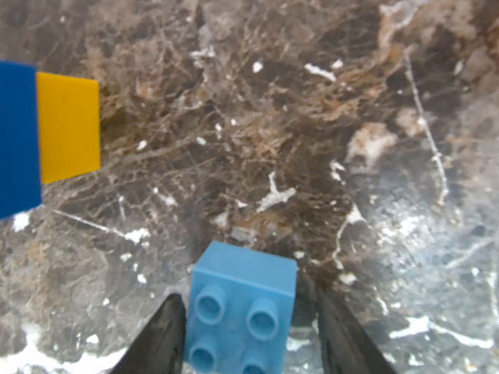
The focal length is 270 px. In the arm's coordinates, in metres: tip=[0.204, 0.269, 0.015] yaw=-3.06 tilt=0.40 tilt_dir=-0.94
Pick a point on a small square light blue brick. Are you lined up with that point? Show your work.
Small square light blue brick: pixel (243, 313)
Spot straight below the gripper: (253, 306)
Error right in the picture ~ -0.001 m
Error up in the picture ~ 0.006 m (measured parallel to the ground, though from here the point appears below the landing spot)
Picture right, in the arm's axes = (cos(yaw), sin(yaw)) = (cos(-3.06), sin(-3.06)) = (-0.997, -0.082)
Picture up, in the arm's axes = (-sin(yaw), cos(yaw)) = (0.082, -0.997)
Move = error right * picture right + error up * picture up = -0.001 * (-0.997, -0.082) + 0.006 * (0.082, -0.997) = (0.001, -0.006) m
New position = tip + move = (0.204, 0.269) + (0.001, -0.006) = (0.205, 0.263) m
Length of the move = sqrt(0.001**2 + (-0.006)**2) = 0.006 m
Lined up (within 0.02 m)? 0.006 < 0.02, so yes
